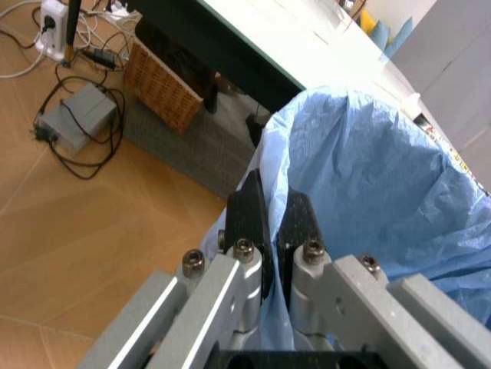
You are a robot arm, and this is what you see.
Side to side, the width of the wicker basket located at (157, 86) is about 6.7 in.
